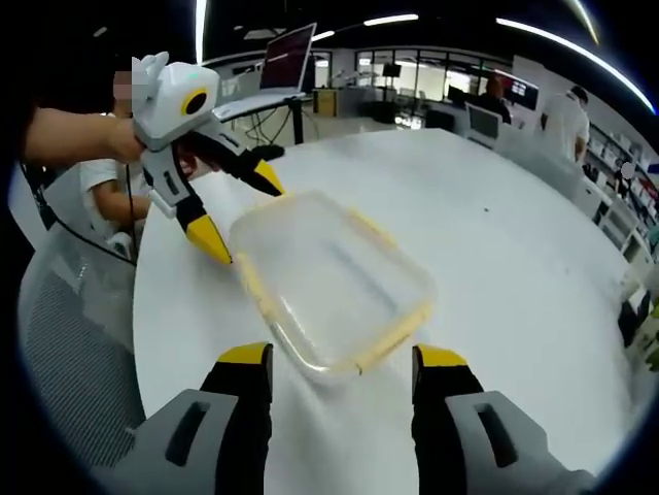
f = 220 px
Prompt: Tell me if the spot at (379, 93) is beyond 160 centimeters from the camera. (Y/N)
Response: Y

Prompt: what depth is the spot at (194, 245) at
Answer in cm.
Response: 27.3

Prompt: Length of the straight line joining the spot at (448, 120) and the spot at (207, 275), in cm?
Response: 430.1

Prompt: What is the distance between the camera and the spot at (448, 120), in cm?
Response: 306.1

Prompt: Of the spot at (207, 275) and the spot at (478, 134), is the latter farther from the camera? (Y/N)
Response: Y

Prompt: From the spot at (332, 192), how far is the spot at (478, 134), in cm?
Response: 217.9

